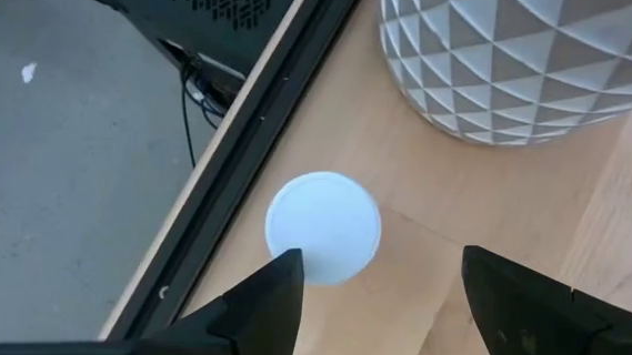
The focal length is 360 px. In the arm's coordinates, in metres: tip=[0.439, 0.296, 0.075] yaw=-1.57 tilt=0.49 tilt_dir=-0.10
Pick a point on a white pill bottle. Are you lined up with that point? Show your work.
White pill bottle: at (323, 227)
Spot straight below the gripper: (378, 257)
Gap right in the image ~ -0.018 m
Gap up in the image ~ 0.009 m
Image right, in the arm's axes = (cos(yaw), sin(yaw)) = (cos(-1.57), sin(-1.57)) = (0.001, -1.000)
Image up, in the arm's axes = (-sin(yaw), cos(yaw)) = (1.000, 0.001)
Move = gap right * image right + gap up * image up = -0.018 * (0.001, -1.000) + 0.009 * (1.000, 0.001) = (0.009, 0.018) m
Target = tip + move = (0.439, 0.296) + (0.009, 0.018) = (0.448, 0.314) m
Length of the move = sqrt(0.009**2 + 0.018**2) = 0.02012 m
Lined up (within 0.02 m)? 0.02012 >= 0.02, so no
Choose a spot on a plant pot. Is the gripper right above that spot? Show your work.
Plant pot: at (544, 59)
Spot straight below the gripper: (378, 257)
Gap right in the image ~ 0.044 m
Gap up in the image ~ 0.055 m
Image right, in the arm's axes = (cos(yaw), sin(yaw)) = (cos(-1.57), sin(-1.57)) = (0.001, -1.000)
Image up, in the arm's axes = (-sin(yaw), cos(yaw)) = (1.000, 0.001)
Move = gap right * image right + gap up * image up = 0.044 * (0.001, -1.000) + 0.055 * (1.000, 0.001) = (0.055, -0.044) m
Target = tip + move = (0.439, 0.296) + (0.055, -0.044) = (0.494, 0.252) m
Length of the move = sqrt(0.055**2 + (-0.044)**2) = 0.070 m
Lined up (within 0.02 m)? 0.070 >= 0.02, so no
